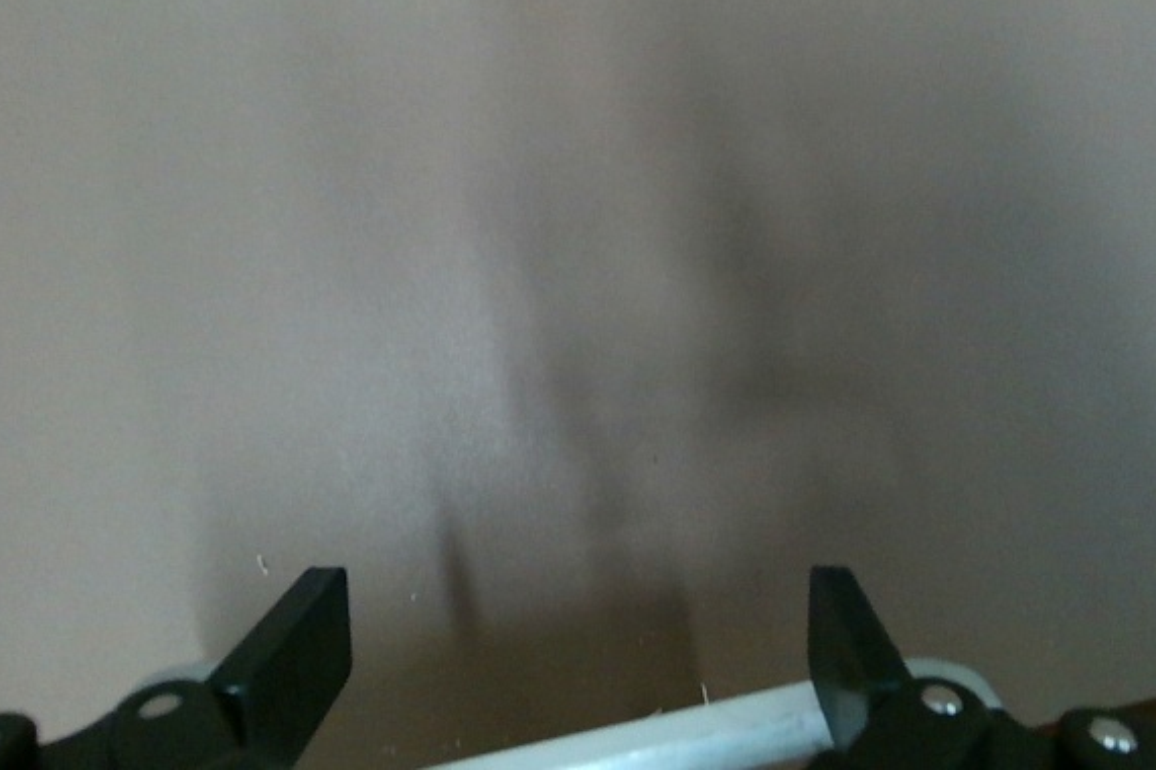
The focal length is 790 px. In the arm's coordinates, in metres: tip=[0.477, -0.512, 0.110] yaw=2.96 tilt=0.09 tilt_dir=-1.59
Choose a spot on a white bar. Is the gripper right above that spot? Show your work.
White bar: at (644, 734)
Where the gripper would land: (607, 466)
Offset right in the image ≈ 0.012 m
Offset up in the image ≈ -0.037 m
Image right, in the arm's axes = (cos(yaw), sin(yaw)) = (cos(2.96), sin(2.96)) = (-0.984, 0.181)
Image up, in the arm's axes = (-sin(yaw), cos(yaw)) = (-0.181, -0.984)
Move = offset right × image right + offset up × image up = 0.012 × (-0.984, 0.181) + (-0.037) × (-0.181, -0.984) = (-0.005, 0.039) m
Target = tip + move = (0.477, -0.512) + (-0.005, 0.039) = (0.472, -0.473) m
Length of the move = √((-0.005)² + 0.039²) = 0.039 m
Lined up (within 0.02 m)? 0.039 ≥ 0.02, so no
